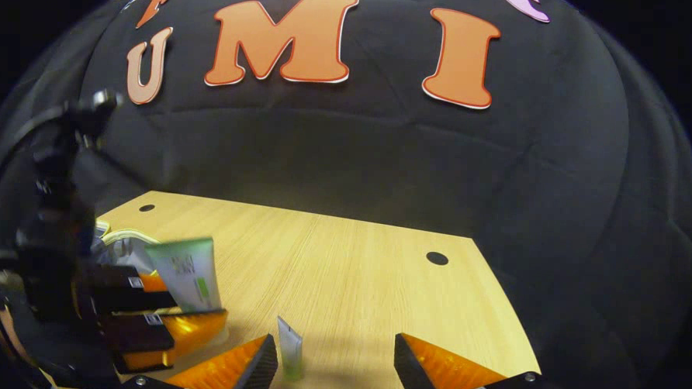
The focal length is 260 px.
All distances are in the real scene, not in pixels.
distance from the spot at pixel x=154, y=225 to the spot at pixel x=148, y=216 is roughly 81 millimeters
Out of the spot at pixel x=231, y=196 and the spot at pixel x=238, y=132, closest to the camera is the spot at pixel x=238, y=132.
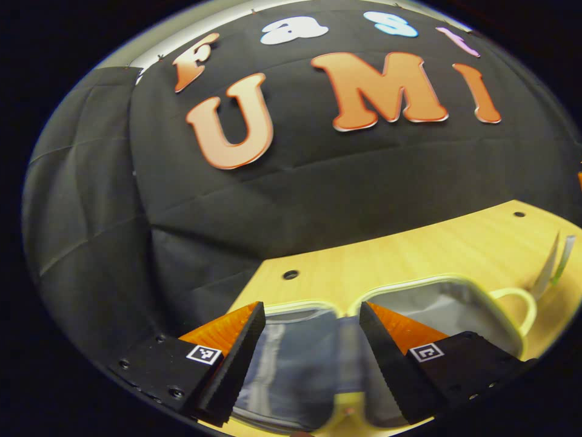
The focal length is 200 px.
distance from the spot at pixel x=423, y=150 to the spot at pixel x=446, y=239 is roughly 330 millimeters
